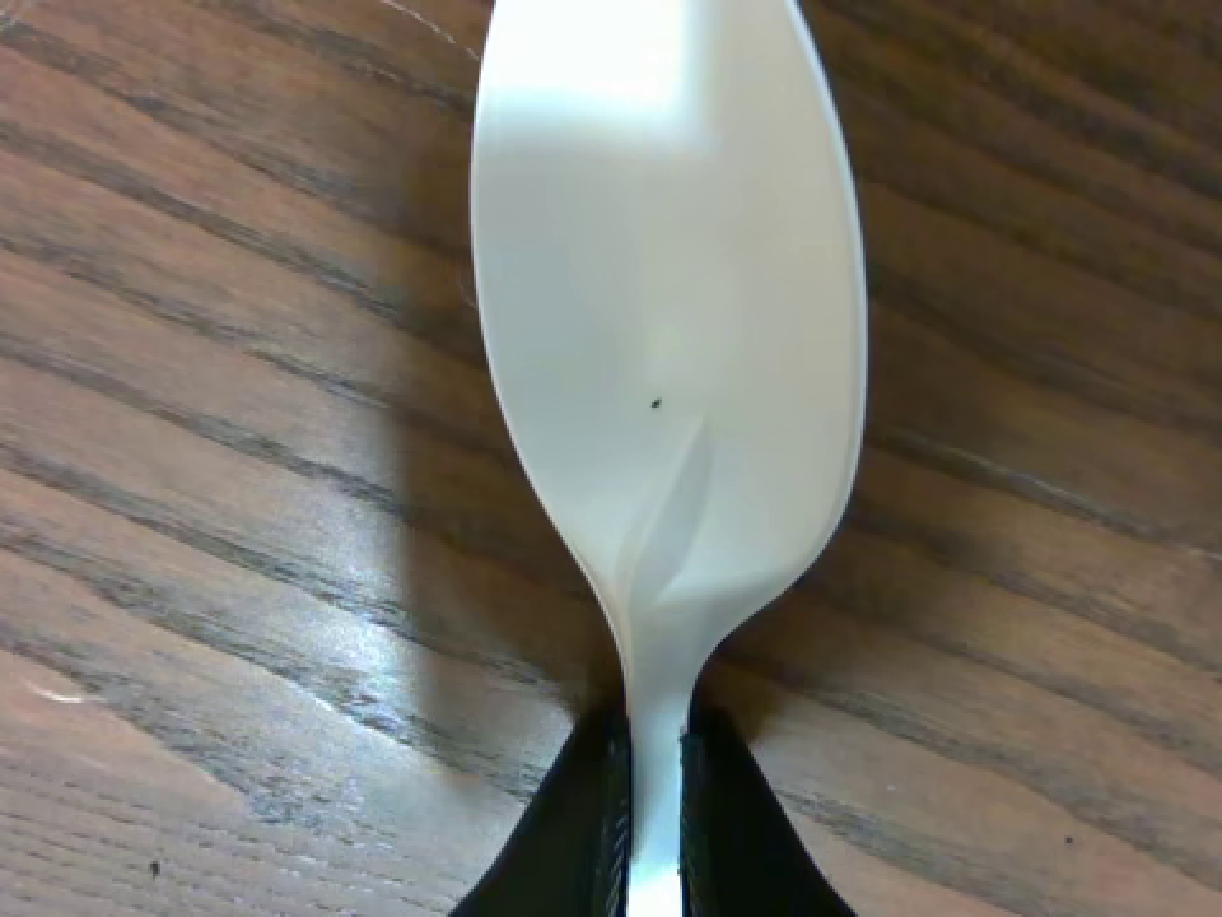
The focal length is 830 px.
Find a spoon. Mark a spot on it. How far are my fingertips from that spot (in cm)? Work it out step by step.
Where the fingertips would meet: pixel (638, 753), depth ≈ 9.5 cm
Spoon: pixel (668, 238), depth ≈ 7.8 cm
Ahead = object depth - fingertip depth = 7.8 - 9.5 = -1.7 cm
Right of the fingertips ≈ 0.3 cm
Down from the fingertips ≈ -5.5 cm
Distance = √(ahead² + right² + down²) = √((-1.7)² + 0.3² + (-5.5)²) = 5.8 cm
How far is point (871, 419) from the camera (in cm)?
8.5
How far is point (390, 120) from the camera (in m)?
0.077
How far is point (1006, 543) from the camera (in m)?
0.090
